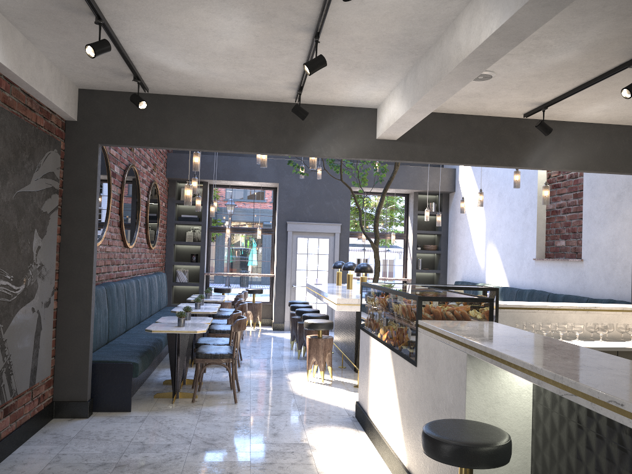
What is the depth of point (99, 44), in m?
3.37
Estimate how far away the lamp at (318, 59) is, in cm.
358.4
